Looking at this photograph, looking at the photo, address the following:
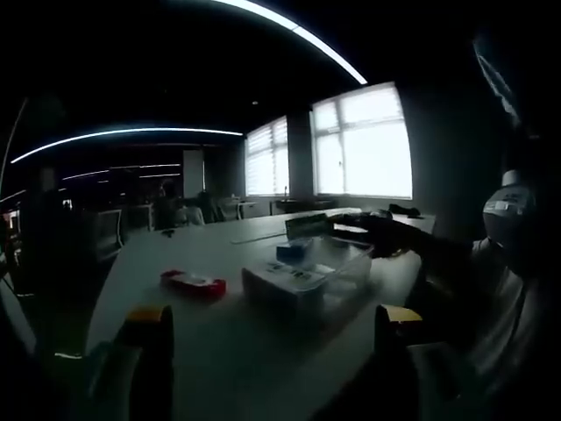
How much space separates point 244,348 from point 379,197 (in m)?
2.587

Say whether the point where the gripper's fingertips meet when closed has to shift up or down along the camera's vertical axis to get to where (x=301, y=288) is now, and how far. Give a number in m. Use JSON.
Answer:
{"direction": "down", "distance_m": 0.029}

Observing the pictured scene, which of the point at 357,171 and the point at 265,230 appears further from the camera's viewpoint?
the point at 357,171

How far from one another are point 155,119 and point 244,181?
2.967 meters

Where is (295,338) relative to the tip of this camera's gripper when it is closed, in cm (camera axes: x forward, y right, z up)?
(7.6, 2.5, -9.5)

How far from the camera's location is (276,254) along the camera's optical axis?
0.530 m

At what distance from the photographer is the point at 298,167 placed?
11.319 feet

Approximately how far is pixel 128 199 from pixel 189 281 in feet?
8.985

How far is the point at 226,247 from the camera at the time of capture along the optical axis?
62.9 centimetres

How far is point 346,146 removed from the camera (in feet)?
8.517

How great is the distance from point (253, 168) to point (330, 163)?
2.371 metres

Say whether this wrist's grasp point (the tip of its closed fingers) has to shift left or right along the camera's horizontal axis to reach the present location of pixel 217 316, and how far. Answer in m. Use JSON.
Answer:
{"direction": "left", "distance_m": 0.088}

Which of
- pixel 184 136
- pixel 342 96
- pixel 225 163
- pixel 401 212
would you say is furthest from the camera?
pixel 225 163

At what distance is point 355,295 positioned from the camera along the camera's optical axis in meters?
0.293

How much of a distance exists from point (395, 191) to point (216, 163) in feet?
18.158

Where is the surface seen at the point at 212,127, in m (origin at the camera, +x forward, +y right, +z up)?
(4.112, -1.672, 2.459)

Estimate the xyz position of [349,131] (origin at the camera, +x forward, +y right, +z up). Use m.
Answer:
(2.504, 1.127, 1.448)

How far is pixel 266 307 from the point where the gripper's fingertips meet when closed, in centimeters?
16.3

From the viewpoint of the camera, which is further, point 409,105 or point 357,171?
point 357,171

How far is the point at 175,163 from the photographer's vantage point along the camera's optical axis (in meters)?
5.067

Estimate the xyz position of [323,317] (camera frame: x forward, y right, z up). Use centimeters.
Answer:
(24.2, 6.8, -13.8)

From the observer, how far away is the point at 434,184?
62.60 inches

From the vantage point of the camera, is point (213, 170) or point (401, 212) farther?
point (213, 170)

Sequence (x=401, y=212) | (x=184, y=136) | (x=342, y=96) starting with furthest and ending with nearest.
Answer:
1. (x=184, y=136)
2. (x=342, y=96)
3. (x=401, y=212)

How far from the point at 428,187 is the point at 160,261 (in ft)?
8.355

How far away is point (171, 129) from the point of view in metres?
3.302

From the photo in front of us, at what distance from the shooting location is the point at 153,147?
168.58 inches
